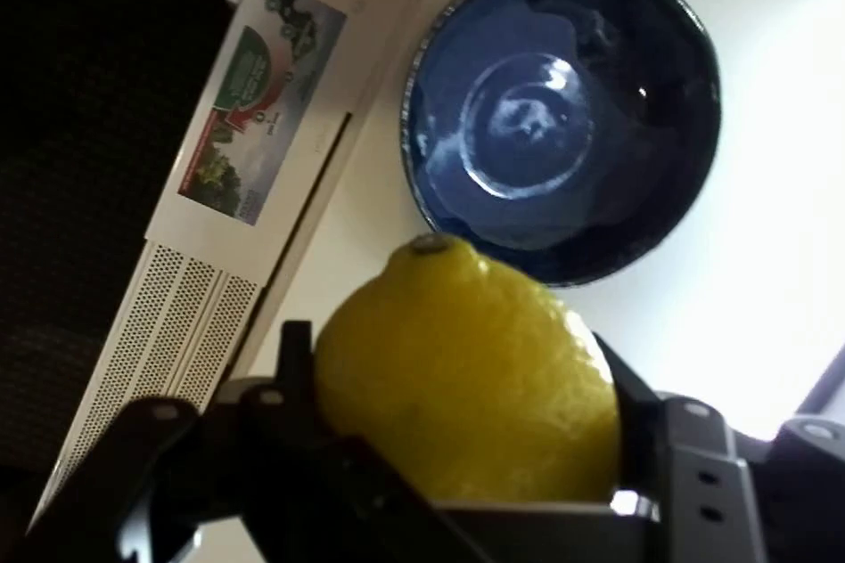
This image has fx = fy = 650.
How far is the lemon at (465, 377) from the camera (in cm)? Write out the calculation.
True size ≈ 6.4 cm
Edges: (352, 295), (614, 486)
Size in the image = √((614 - 352)² + (486 - 295)²) = 324 px
Distance = focal length · true size / size in the image = 650 · 6.4 / 324 = 12.8 cm
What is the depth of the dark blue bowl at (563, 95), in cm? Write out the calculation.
True size ≈ 19.1 cm
Edges: (423, 43), (704, 179)
Size in the image = √((704 - 423)² + (179 - 43)²) = 312 px
Distance = focal length · true size / size in the image = 650 · 19.1 / 312 = 39.8 cm
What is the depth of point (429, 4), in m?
0.516
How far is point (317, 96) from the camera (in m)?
0.580
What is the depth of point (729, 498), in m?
0.091
